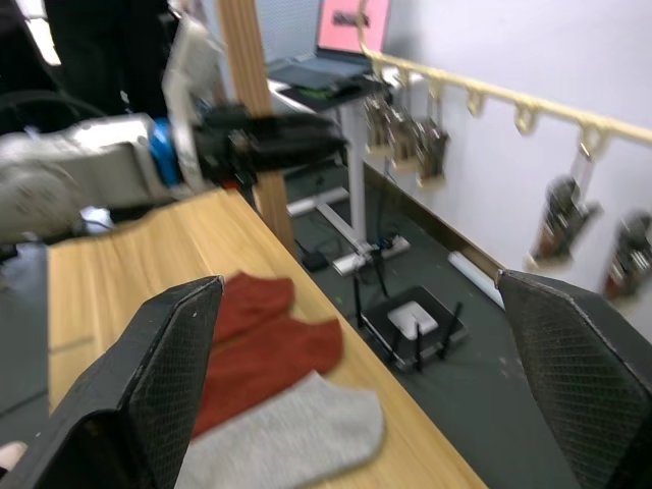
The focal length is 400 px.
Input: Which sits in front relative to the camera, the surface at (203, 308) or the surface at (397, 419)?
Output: The surface at (203, 308) is closer.
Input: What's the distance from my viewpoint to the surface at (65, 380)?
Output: Depth: 0.415 m.
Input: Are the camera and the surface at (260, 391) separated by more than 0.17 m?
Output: Yep.
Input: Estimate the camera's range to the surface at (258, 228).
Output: Maybe 0.602 m.
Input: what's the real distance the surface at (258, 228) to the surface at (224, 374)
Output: ~0.261 m
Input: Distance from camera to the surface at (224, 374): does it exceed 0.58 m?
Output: Nope.
